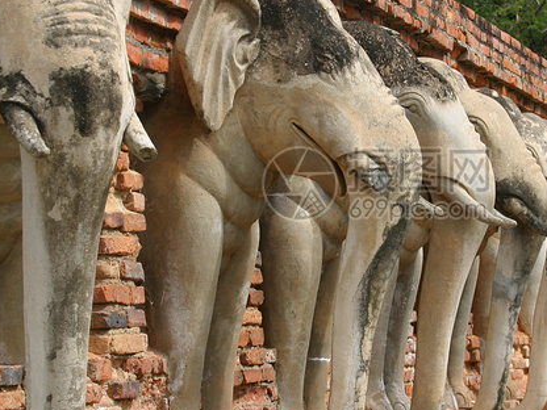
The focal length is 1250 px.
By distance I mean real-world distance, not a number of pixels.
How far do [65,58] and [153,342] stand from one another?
168 centimetres

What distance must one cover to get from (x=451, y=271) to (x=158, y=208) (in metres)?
1.48

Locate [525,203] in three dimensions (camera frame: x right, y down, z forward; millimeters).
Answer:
(1271, -9, 6242)

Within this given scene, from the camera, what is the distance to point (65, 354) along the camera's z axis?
3.31 m

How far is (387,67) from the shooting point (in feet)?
17.7

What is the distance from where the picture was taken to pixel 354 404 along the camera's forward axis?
14.5 feet

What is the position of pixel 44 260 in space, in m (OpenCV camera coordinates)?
(-0.60, 0.15, 3.32)

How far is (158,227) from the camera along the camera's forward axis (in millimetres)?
4685

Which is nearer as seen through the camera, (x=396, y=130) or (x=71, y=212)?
(x=71, y=212)

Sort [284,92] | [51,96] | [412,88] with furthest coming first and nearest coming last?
[412,88]
[284,92]
[51,96]

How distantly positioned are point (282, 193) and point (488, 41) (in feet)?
11.9

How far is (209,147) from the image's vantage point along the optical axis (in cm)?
470

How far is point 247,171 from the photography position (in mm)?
4741

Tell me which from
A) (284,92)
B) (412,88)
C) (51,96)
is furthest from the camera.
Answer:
(412,88)

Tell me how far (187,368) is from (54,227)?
146 centimetres

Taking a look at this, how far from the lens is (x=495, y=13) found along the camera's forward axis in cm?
1916

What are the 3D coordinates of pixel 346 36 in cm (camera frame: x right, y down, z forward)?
(27, -63, 462)

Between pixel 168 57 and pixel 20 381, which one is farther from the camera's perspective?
pixel 168 57

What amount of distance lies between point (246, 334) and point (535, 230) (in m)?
1.82

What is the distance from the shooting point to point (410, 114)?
18.0 feet

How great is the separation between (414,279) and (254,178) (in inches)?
91.8

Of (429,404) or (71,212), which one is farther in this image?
(429,404)

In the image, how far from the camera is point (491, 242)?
794 cm
